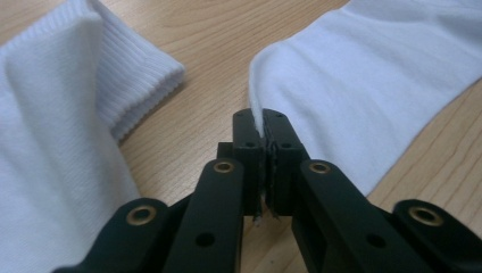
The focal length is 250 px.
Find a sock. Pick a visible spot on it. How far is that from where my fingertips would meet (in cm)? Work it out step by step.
Where the fingertips would meet: at (252, 125), depth ≈ 10.8 cm
Sock: at (360, 77), depth ≈ 12.4 cm
Ahead = object depth − fingertip depth = 12.4 − 10.8 = 1.6 cm
Right of the fingertips ≈ 5.6 cm
Down from the fingertips ≈ -2.5 cm
Straight-line distance = √(ahead² + right² + down²) = √(1.6² + 5.6² + (-2.5)²) = 6.3 cm
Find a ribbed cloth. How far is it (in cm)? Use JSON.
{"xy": [60, 208], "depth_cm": 9.6}
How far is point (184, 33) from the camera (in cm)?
14.3
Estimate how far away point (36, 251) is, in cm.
9.5
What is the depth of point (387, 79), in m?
0.124
